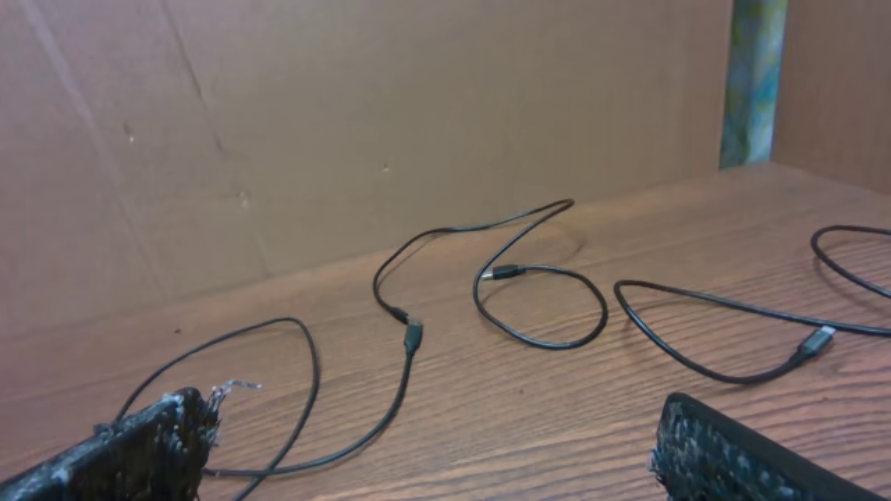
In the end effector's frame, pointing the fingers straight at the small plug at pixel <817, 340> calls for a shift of 26.7 cm right and 12.1 cm down.
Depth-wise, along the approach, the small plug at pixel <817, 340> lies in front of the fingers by 19.3 cm.
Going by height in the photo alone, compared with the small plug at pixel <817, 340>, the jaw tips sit lower.
